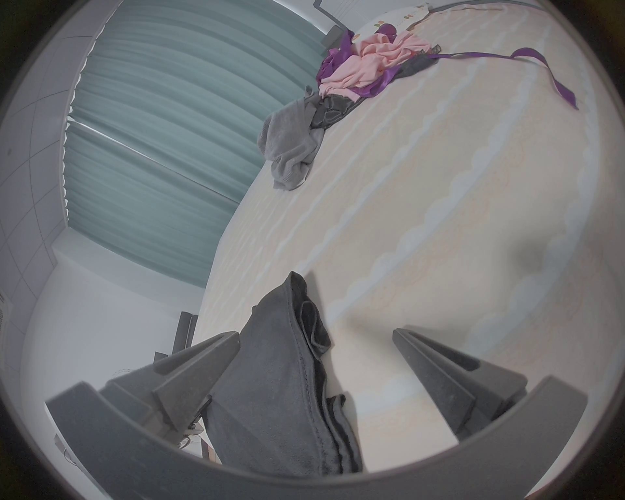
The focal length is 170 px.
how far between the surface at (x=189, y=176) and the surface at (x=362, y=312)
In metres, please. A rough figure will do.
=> 1.83 metres
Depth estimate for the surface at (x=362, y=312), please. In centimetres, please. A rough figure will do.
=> 12 centimetres
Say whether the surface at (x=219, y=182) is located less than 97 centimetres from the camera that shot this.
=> no
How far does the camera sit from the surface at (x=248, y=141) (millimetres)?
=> 1239 millimetres
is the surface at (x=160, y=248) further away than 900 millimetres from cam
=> yes
